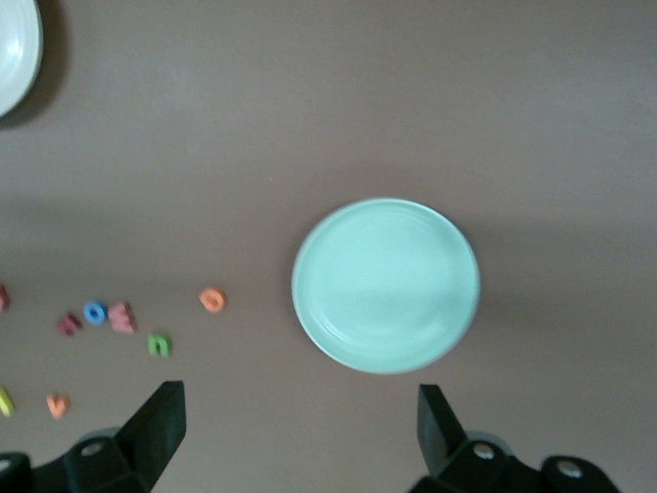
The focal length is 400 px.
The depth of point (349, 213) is 42 cm.
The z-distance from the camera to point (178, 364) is 49 cm.
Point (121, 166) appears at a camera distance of 44 cm.
